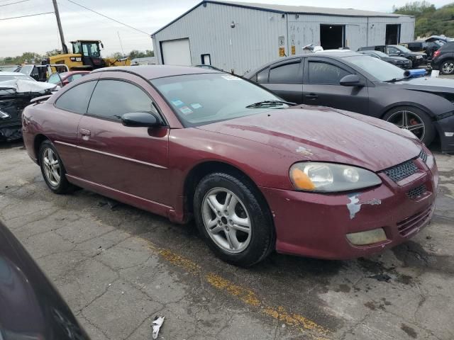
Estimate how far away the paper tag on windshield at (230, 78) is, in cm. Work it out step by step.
Edge pixels: (222, 77), (240, 79)
True span ≈ 18.0 cm
Span in the image = √((240 - 222)² + (79 - 77)²) = 18 px
Focal length ≈ 380 px
Depth = focal length · true span / span in the image = 380 · 18.0 / 18 = 380.0 cm
